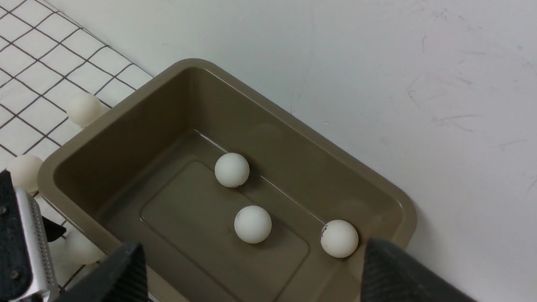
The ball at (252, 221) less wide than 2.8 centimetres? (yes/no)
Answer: No
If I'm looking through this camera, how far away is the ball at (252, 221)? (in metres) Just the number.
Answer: 0.464
